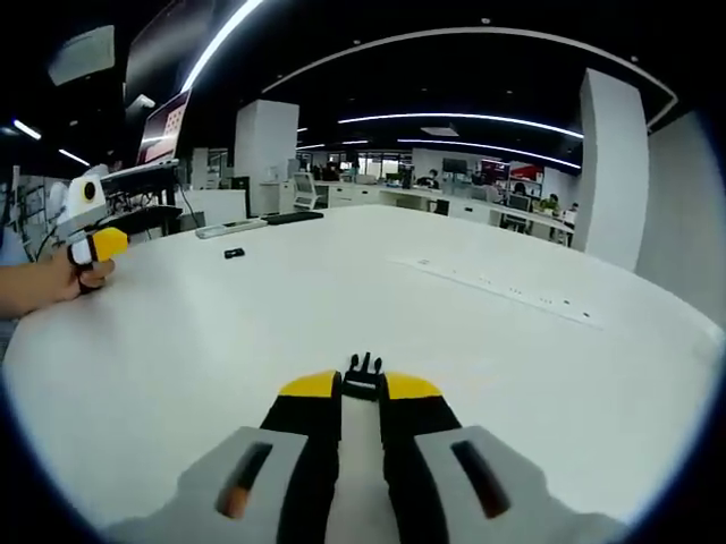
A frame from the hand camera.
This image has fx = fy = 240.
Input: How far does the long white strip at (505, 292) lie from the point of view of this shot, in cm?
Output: 24.2 cm
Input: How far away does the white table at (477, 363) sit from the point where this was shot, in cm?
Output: 13.9 cm
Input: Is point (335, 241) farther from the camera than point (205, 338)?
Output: yes
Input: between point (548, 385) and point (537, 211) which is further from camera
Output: point (537, 211)
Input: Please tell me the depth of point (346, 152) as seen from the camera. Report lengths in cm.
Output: 509.7 cm
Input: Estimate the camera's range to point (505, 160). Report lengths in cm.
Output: 433.3 cm
